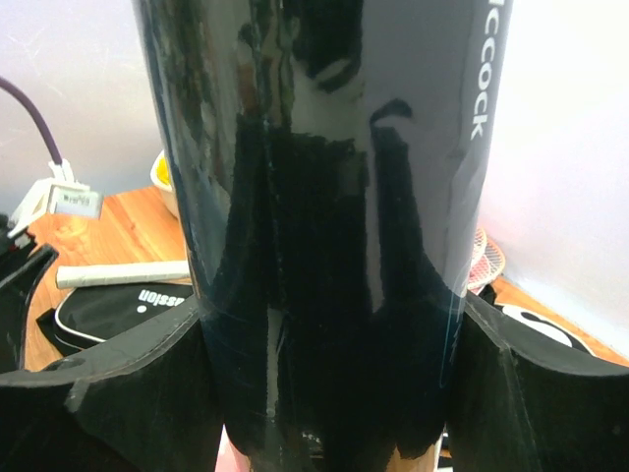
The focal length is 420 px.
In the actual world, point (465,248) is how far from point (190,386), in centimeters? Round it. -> 7
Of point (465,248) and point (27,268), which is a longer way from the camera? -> point (27,268)
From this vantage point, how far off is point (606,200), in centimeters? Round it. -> 56
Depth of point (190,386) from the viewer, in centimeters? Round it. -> 11
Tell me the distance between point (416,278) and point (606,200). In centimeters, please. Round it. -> 62
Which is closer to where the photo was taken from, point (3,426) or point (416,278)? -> point (3,426)
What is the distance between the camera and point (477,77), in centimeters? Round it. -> 7
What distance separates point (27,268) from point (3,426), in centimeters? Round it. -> 32
